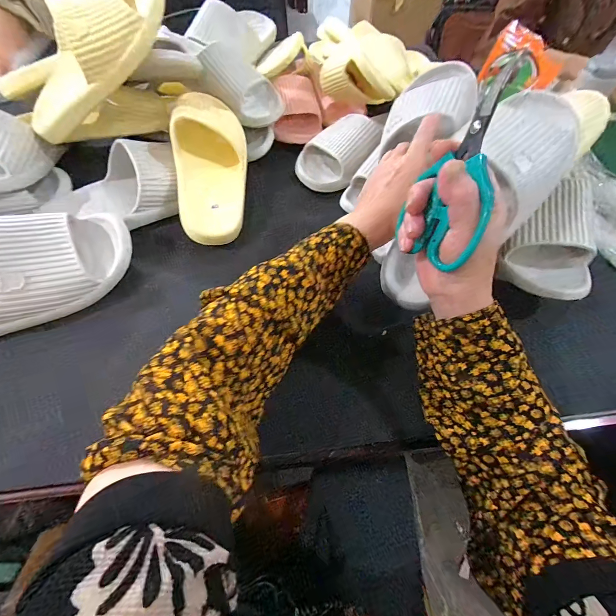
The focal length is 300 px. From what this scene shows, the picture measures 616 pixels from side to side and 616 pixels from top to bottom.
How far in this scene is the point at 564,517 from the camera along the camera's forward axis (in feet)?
0.791

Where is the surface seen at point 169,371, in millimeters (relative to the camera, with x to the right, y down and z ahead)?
(-90, 41, 198)

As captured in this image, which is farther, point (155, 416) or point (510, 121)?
point (510, 121)

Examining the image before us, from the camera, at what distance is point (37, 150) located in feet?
1.390

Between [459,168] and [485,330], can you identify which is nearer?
[459,168]

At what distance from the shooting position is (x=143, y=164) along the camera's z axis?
1.343 ft

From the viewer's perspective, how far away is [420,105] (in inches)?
14.87

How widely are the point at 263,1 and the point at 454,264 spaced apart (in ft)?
4.828

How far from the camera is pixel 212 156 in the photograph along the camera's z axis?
434mm

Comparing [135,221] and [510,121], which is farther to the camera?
[135,221]

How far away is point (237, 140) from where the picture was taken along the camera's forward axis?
1.493 feet

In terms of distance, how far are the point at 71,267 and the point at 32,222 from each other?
61 millimetres

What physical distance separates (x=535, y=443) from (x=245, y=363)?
24.5cm

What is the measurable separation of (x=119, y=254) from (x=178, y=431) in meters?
0.292

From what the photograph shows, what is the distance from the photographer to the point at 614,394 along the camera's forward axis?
0.599m

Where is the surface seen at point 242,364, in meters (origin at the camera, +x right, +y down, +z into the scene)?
(-0.048, 0.042, 0.226)

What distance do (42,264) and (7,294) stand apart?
0.043 m

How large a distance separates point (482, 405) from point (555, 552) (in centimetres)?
11.3

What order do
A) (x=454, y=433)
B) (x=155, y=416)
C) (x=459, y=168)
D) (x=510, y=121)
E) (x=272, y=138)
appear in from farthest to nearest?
(x=272, y=138)
(x=510, y=121)
(x=454, y=433)
(x=459, y=168)
(x=155, y=416)

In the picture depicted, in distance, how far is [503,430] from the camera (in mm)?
257

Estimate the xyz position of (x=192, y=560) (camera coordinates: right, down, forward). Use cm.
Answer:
(-4.5, 9.9, 11.9)

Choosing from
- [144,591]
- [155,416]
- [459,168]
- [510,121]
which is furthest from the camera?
[510,121]

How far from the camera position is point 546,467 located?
0.798 feet
